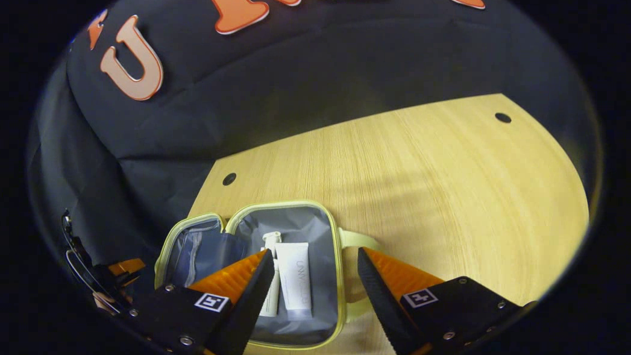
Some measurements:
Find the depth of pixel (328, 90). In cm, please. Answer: 40.0
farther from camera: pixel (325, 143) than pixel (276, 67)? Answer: Yes
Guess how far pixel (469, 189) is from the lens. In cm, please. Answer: 27.8
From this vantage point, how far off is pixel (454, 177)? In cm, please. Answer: 30.7
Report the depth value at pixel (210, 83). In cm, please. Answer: 34.8
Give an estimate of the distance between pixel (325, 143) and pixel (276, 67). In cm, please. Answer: 24.6
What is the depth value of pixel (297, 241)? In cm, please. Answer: 31.6
